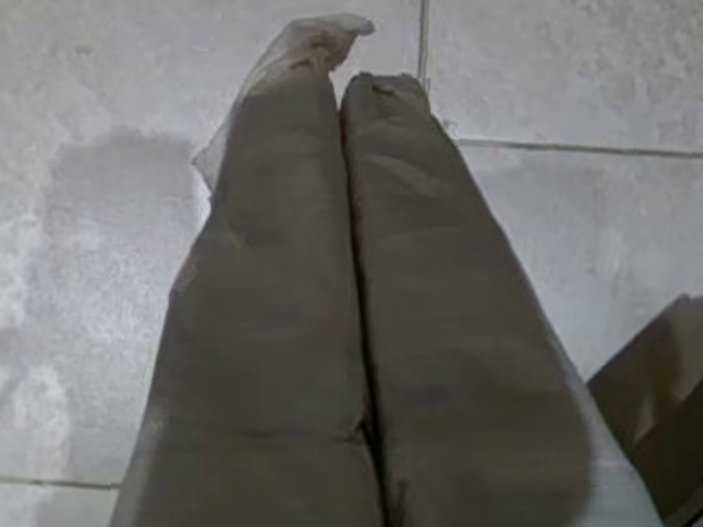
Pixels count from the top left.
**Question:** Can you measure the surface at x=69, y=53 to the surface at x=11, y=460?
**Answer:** The surface at x=11, y=460 lies at a distance from the surface at x=69, y=53 of about 0.231 metres.

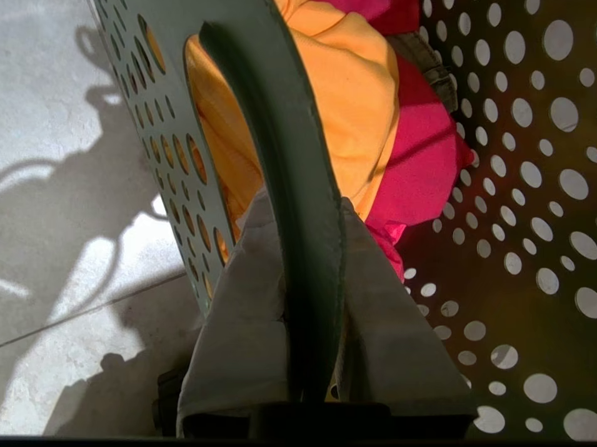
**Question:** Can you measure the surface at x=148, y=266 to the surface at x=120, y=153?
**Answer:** The surface at x=120, y=153 lies at a distance from the surface at x=148, y=266 of about 0.137 metres.

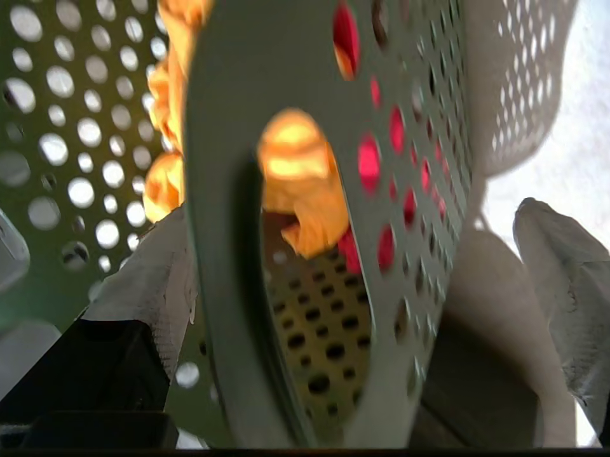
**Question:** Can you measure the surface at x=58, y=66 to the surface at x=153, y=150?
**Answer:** The surface at x=153, y=150 lies at a distance from the surface at x=58, y=66 of about 0.092 metres.

